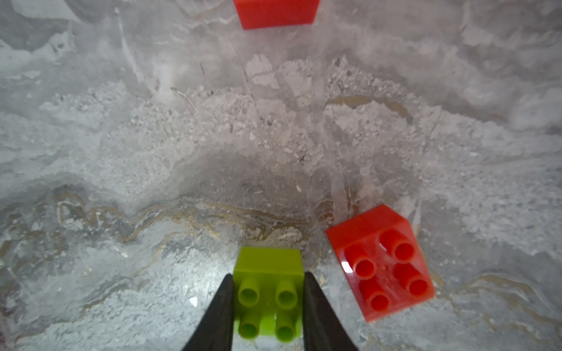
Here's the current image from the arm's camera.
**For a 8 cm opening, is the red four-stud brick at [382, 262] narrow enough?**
Yes

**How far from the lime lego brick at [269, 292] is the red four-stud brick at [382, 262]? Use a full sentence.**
The actual distance between the red four-stud brick at [382, 262] and the lime lego brick at [269, 292] is close to 5.0 cm.

